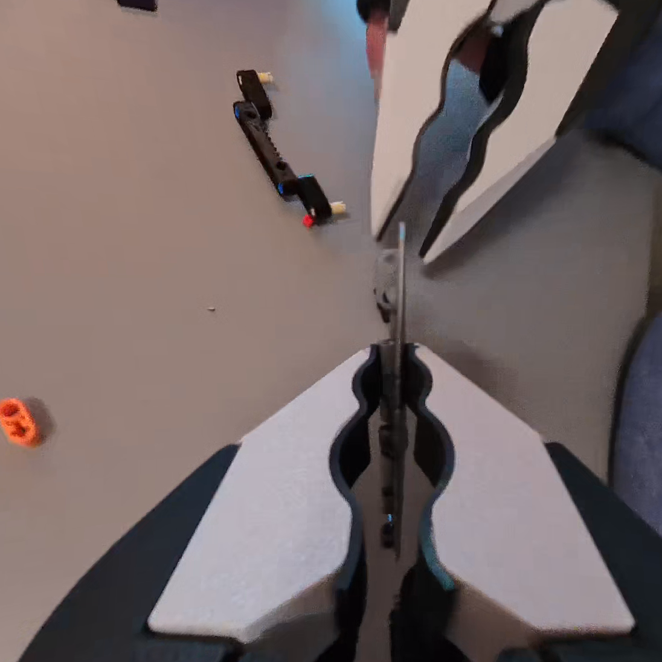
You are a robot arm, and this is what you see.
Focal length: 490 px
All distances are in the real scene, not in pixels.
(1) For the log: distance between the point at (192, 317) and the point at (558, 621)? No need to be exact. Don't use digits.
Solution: Seventeen centimetres
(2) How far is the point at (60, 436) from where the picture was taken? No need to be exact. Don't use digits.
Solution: Seventeen centimetres
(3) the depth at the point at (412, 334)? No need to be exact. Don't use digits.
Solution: Twenty-two centimetres
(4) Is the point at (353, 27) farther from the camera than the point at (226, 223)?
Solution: Yes
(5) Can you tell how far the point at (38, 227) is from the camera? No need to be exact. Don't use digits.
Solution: Twenty-one centimetres
